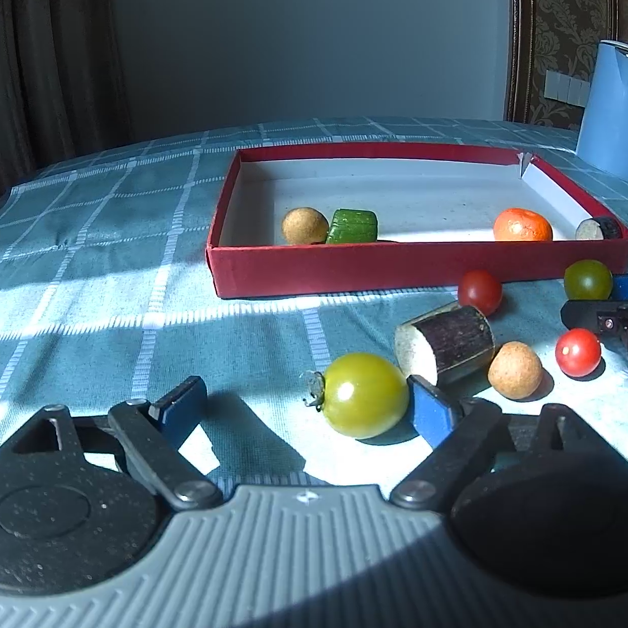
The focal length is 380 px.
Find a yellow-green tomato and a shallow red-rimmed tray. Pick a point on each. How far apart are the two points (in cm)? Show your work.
Yellow-green tomato: at (366, 400), depth ≈ 13.1 cm
Shallow red-rimmed tray: at (436, 199), depth ≈ 32.1 cm
Difference across the image ≈ 15.5 cm
Depth difference = 32.1 - 13.1 = 19.0 cm
Straight-line distance = sqrt(difference across the image^2 + depth difference^2) = sqrt(15.5^2 + 19.0^2) = 24.5 cm
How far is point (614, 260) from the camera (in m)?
0.219
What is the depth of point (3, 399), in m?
0.150
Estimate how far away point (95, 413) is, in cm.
15.2
